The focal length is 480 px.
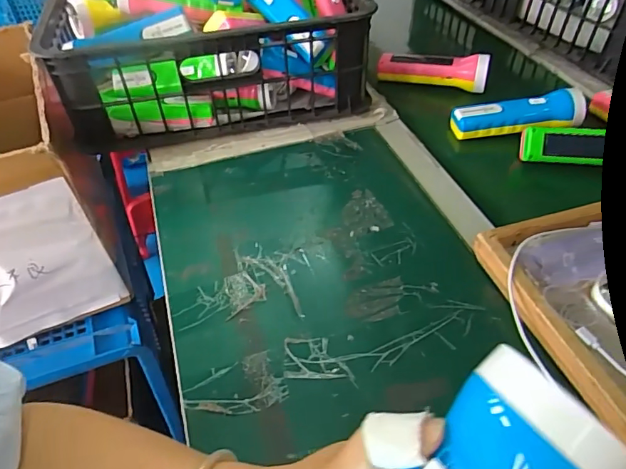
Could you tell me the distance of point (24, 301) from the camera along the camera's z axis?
58.6cm

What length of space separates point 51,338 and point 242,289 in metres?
0.36

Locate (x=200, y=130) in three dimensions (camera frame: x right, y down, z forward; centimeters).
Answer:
(-14.7, -13.7, 62.3)

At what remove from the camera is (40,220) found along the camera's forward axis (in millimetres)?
532

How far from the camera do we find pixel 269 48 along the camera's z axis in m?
0.58

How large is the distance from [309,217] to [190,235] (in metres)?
0.13

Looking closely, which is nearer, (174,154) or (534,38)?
(174,154)

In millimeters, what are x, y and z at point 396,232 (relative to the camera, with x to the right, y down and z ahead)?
(88, -3, 498)

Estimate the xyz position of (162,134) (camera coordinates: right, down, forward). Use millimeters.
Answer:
(-196, -130, 618)

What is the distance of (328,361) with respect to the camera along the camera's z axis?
1.289 feet

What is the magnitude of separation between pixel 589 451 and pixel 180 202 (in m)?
0.48

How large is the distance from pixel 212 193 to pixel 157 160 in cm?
9.5

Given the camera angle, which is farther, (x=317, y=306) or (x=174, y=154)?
(x=174, y=154)

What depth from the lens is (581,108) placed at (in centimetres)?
61.2

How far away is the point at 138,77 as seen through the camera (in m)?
0.61

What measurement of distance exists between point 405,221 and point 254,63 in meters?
0.27

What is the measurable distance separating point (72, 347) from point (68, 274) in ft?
0.35

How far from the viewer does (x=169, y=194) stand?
0.55m

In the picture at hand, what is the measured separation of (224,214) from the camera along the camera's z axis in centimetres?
52.7

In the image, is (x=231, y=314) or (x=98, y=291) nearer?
(x=231, y=314)

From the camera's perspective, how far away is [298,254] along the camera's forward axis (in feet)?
1.58

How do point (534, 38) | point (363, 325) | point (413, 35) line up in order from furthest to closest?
point (413, 35) > point (534, 38) > point (363, 325)

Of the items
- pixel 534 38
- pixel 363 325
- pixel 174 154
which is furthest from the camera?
pixel 534 38
